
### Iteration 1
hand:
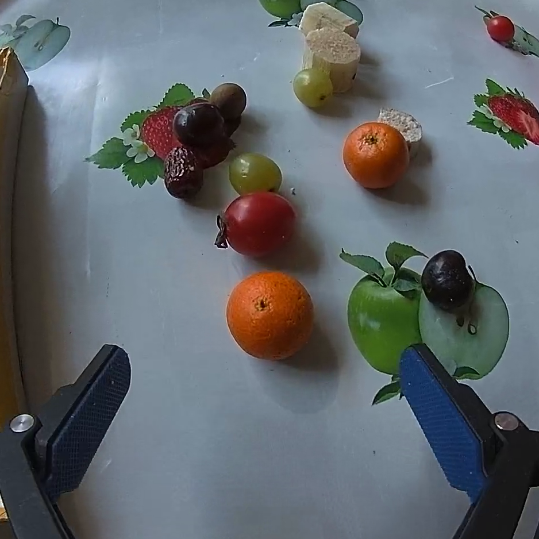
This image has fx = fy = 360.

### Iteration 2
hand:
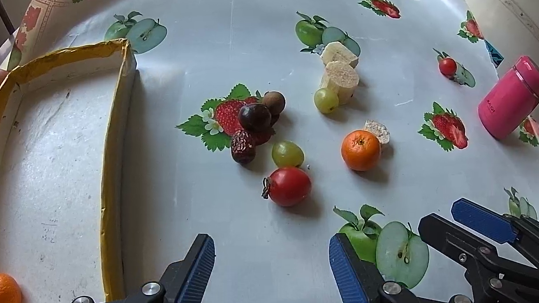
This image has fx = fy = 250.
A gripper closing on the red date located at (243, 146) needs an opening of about 2 cm.
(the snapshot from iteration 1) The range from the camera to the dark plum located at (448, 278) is 15 cm.
